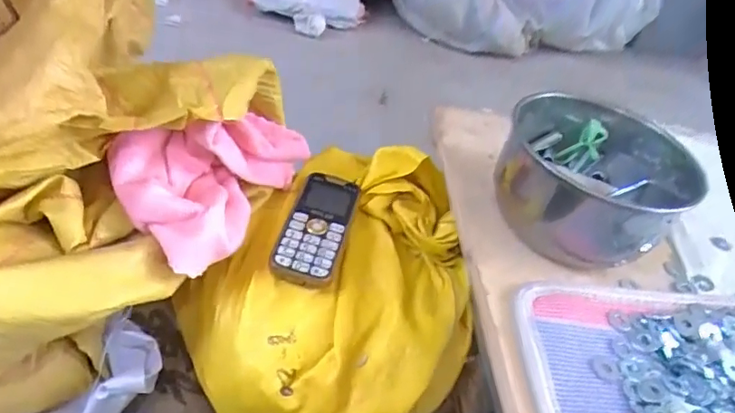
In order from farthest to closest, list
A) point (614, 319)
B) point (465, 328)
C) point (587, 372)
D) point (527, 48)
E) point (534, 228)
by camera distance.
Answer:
1. point (527, 48)
2. point (465, 328)
3. point (534, 228)
4. point (614, 319)
5. point (587, 372)

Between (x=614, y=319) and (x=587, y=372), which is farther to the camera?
(x=614, y=319)

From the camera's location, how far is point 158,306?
54.0 centimetres

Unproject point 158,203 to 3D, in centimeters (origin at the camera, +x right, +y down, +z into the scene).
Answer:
(-17.0, -0.3, 43.4)

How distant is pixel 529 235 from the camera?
1.536 feet

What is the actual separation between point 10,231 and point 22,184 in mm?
38

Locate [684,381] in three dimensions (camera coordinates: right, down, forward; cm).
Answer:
(22.7, 12.5, 38.0)

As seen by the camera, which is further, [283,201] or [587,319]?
[283,201]

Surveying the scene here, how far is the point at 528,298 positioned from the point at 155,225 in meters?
0.307

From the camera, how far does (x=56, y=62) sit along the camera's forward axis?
0.363 m

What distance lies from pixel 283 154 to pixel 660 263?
0.383 metres

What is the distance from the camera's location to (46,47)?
1.205 feet

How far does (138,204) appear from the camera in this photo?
0.434m

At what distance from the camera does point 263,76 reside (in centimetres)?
50.0

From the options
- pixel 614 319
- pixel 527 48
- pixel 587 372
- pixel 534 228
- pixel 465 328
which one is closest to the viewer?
pixel 587 372

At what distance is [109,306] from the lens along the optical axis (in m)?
0.396

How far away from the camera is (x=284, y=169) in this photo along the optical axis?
0.545 meters

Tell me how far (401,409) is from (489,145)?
0.309m

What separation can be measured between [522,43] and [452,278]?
2.157 metres

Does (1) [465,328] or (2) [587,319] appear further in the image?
(1) [465,328]

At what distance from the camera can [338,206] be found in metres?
0.525

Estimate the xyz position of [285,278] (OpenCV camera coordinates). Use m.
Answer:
(-0.071, 0.062, 0.460)

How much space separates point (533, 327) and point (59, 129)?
1.249 feet
